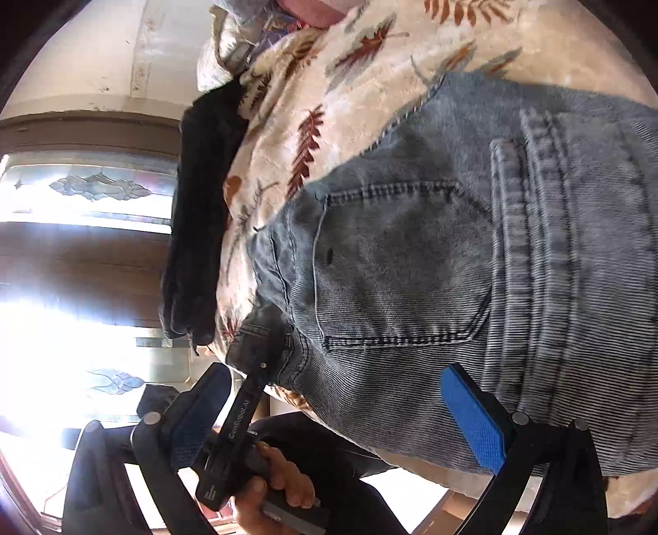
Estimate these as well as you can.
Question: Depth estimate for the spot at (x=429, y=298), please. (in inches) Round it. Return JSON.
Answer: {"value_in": 5}

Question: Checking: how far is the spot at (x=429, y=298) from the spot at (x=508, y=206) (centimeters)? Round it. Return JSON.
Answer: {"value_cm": 7}

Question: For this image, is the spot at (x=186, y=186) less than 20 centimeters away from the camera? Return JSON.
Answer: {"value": false}

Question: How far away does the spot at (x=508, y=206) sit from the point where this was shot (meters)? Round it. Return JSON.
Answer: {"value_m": 0.10}

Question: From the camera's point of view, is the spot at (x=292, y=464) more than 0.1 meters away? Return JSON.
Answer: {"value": true}

